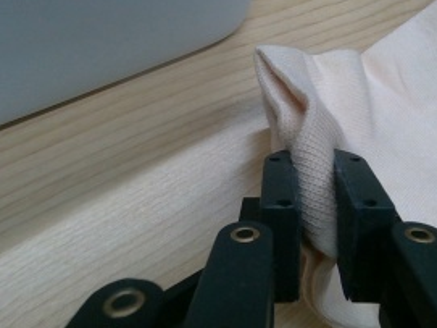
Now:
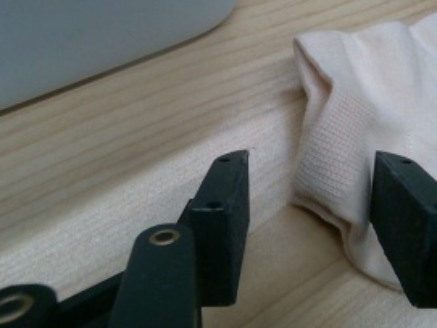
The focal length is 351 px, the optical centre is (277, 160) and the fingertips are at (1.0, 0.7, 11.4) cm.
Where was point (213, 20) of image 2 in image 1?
[228, 29]
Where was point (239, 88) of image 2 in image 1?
[251, 87]
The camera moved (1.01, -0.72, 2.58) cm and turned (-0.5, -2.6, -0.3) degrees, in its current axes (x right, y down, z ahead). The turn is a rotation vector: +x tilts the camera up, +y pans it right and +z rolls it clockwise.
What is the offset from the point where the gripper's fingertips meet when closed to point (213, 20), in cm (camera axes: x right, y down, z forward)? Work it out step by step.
Same point in image 1: (228, 29)
Lens distortion: small
Corrected for the turn = (228, 29) rotated by (0.5, 2.6, 0.3) degrees = (245, 26)
Parallax in x = 245 - 213 = 32 px
Pixels from centre = 245 - 277 = -32 px
Depth = (focal length * move right - pixels from centre * move ahead) / parallax = (351 * 1.01 - (-32) * 2.58) / 32 = (354.51 - (-82.56)) / 32 = 437.07 / 32 = 13.7 cm
Right of the camera = (x - centre x) * depth / focal length = (213 - 277) * 13.7 / 351 = -2.5 cm
Down from the camera = (y - centre y) * depth / focal length = (20 - 160) * 13.7 / 351 = -5.5 cm
From the fingertips = (right, down, depth) - fingertips = (-2.5, -5.5, 13.7) - (1.0, 0.7, 11.4) = (-3.5, -6.2, 2.3) cm
Would the fingertips close on that exact spot? no
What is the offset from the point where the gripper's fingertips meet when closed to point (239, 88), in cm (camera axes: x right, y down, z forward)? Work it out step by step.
Same point in image 1: (251, 87)
Lens distortion: small
Corrected for the turn = (251, 87) rotated by (0.5, 2.6, 0.3) degrees = (267, 84)
Parallax in x = 267 - 239 = 28 px
Pixels from centre = 267 - 277 = -10 px
Depth = (focal length * move right - pixels from centre * move ahead) / parallax = (351 * 1.01 - (-10) * 2.58) / 28 = (354.51 - (-25.8)) / 28 = 380.31 / 28 = 13.6 cm
Right of the camera = (x - centre x) * depth / focal length = (239 - 277) * 13.6 / 351 = -1.5 cm
Down from the camera = (y - centre y) * depth / focal length = (88 - 160) * 13.6 / 351 = -2.8 cm
From the fingertips = (right, down, depth) - fingertips = (-1.5, -2.8, 13.6) - (1.0, 0.7, 11.4) = (-2.5, -3.5, 2.2) cm
Would the fingertips close on that exact spot? no
